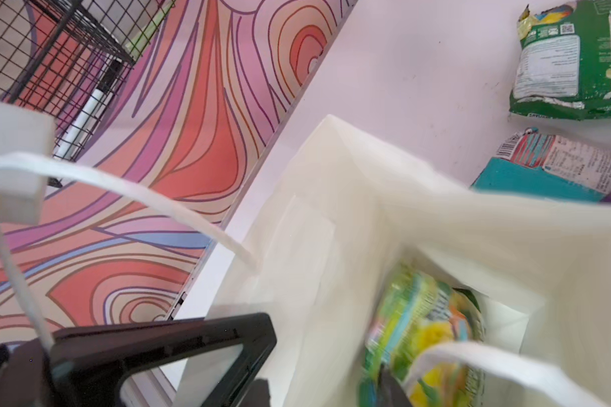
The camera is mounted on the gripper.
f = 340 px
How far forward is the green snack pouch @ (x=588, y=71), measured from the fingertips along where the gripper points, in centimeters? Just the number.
30.3

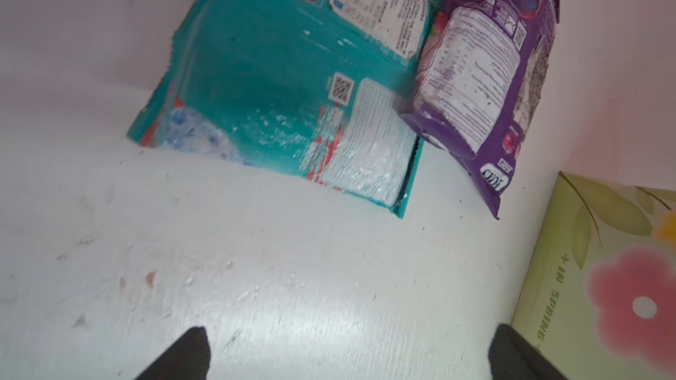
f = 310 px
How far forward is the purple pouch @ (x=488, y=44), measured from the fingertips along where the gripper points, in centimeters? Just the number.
11.9

